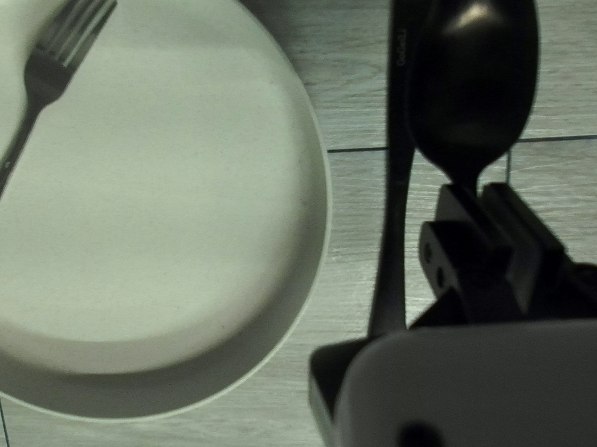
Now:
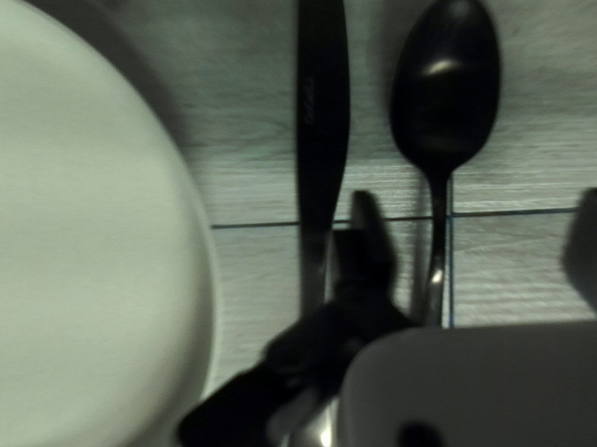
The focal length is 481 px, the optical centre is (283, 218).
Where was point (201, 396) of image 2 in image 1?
[312, 284]
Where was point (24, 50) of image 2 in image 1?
[167, 4]
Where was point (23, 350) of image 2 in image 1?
[156, 255]
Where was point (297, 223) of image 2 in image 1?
[386, 148]
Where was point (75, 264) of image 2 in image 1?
[202, 183]
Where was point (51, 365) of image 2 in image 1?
[179, 268]
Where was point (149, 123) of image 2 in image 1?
[272, 65]
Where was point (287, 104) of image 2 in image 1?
[382, 50]
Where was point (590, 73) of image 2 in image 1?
out of view
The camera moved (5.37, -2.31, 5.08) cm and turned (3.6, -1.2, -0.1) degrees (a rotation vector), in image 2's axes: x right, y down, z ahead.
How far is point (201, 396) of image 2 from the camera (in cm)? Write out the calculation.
Match in image 1: (312, 284)
Lens distortion: small
With the camera's turn undone = (312, 284) rotated by (-3.6, 1.2, 0.1) degrees = (322, 315)
Parallax in x = 322 − 201 = 121 px
Pixels from centre = 322 − 283 = 39 px
Depth = (focal length × move right − pixels from centre × move ahead) ÷ parallax = (481 × 5.37 − 39 × 5.08) ÷ 121 = (2582.97 − 198.12) ÷ 121 = 2384.85 ÷ 121 = 19.7 cm
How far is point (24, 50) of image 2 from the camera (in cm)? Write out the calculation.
Match in image 1: (167, 4)
Lens distortion: small
With the camera's turn undone = (167, 4) rotated by (-3.6, 1.2, 0.1) degrees = (181, 40)
Parallax in x = 181 − 24 = 157 px
Pixels from centre = 181 − 283 = -102 px
Depth = (focal length × move right − pixels from centre × move ahead) ÷ parallax = (481 × 5.37 − (-102) × 5.08) ÷ 157 = (2582.97 − (-518.16)) ÷ 157 = 3101.13 ÷ 157 = 19.8 cm
